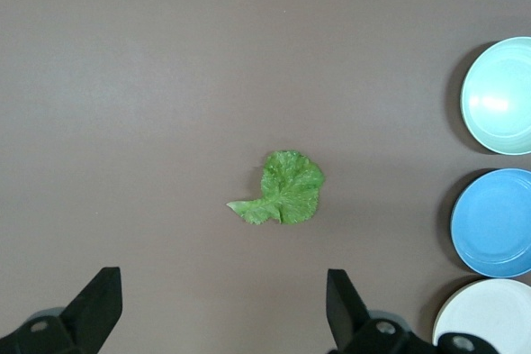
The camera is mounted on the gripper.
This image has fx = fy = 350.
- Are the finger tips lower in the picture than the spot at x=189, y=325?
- No.
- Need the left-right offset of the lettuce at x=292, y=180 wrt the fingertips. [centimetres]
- Close to 8.9 centimetres right.
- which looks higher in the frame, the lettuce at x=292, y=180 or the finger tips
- In the frame, the lettuce at x=292, y=180 appears higher than the finger tips.
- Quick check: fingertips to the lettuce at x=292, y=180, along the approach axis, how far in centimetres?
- It's 44.0 centimetres.
